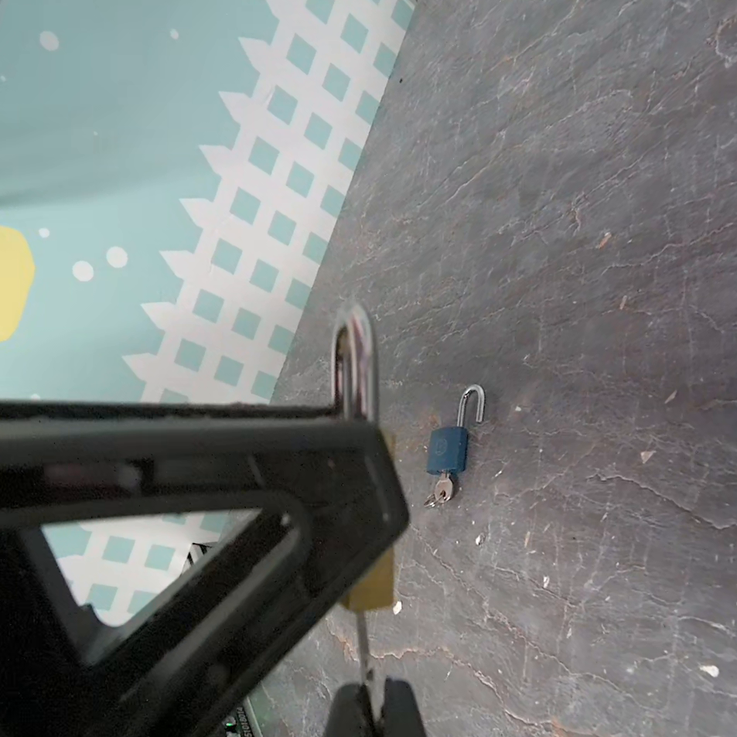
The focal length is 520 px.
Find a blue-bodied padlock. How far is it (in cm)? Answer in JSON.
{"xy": [448, 439], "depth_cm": 30.5}
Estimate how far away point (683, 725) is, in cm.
17.7
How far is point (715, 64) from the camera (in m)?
0.241
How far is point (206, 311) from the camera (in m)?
0.629
